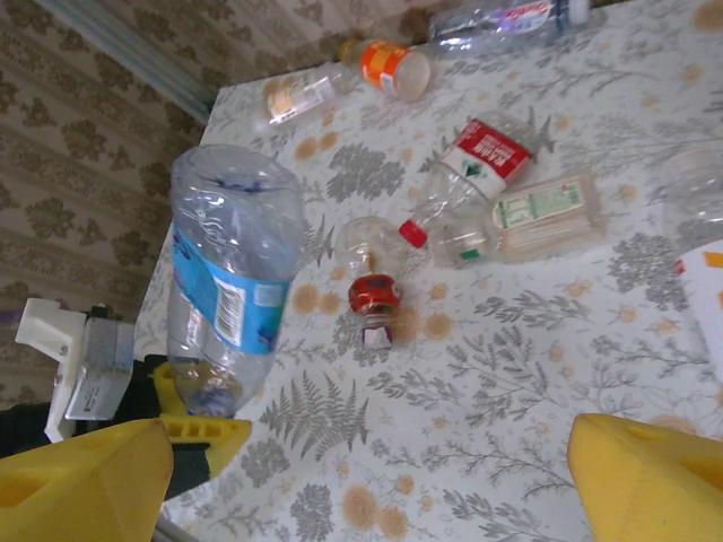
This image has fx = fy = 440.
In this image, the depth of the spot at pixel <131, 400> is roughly 280 mm.
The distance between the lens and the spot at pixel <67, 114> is 702 mm.
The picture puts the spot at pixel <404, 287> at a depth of 507 mm.
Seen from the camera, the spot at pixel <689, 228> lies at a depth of 381 mm.
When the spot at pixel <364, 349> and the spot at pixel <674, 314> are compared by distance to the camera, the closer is the spot at pixel <674, 314>.
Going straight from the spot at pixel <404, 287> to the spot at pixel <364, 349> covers 85 mm.
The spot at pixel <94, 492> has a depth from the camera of 69 mm.
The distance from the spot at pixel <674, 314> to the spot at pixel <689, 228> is 78 mm.
